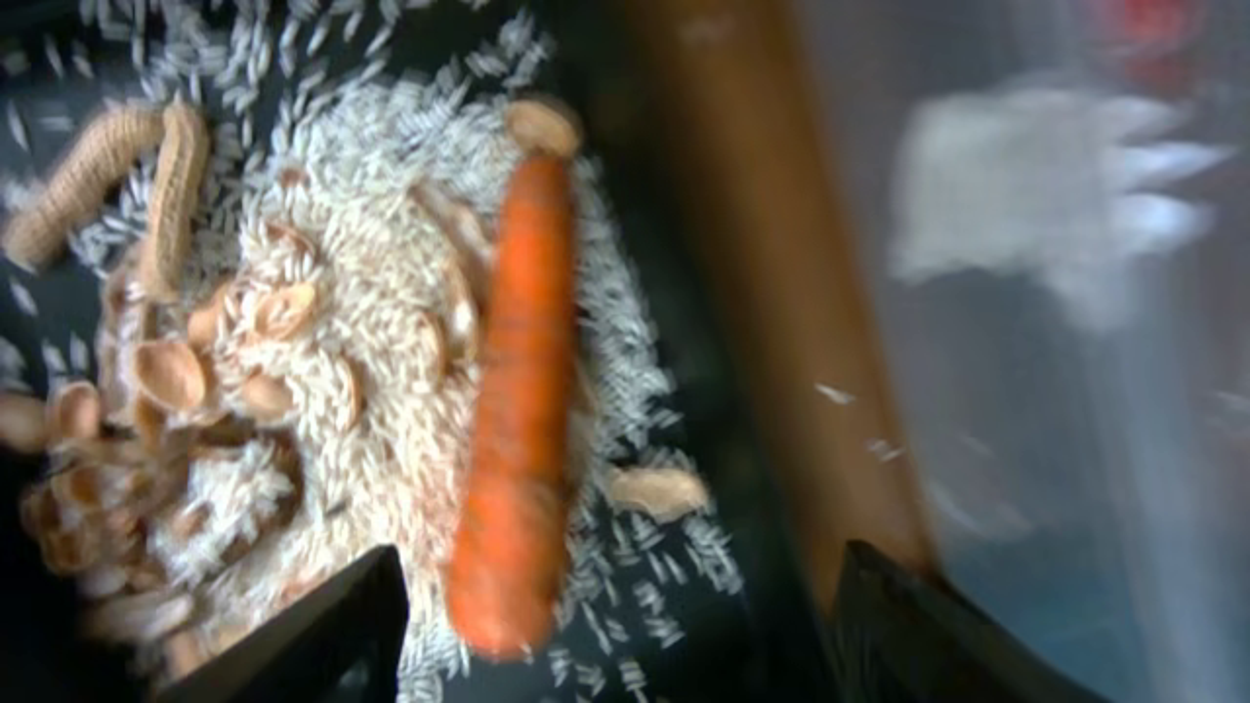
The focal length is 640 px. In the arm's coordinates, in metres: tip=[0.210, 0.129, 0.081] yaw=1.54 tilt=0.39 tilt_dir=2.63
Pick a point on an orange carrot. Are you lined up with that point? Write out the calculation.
Orange carrot: at (510, 559)
Spot straight below the gripper: (571, 456)
Gap right in the picture ≈ -0.015 m
Gap up in the picture ≈ -0.022 m
Picture right, in the arm's axes = (cos(yaw), sin(yaw)) = (cos(1.54), sin(1.54)) = (0.031, 1.000)
Picture up, in the arm's axes = (-sin(yaw), cos(yaw)) = (-1.000, 0.031)
Move = gap right × picture right + gap up × picture up = -0.015 × (0.031, 1.000) + (-0.022) × (-1.000, 0.031) = (0.022, -0.016) m
Goal = tip + move = (0.210, 0.129) + (0.022, -0.016) = (0.232, 0.113) m
Distance to move = √(0.022² + (-0.016)²) = 0.027 m
Lined up (within 0.02 m)? 0.027 ≥ 0.02, so no
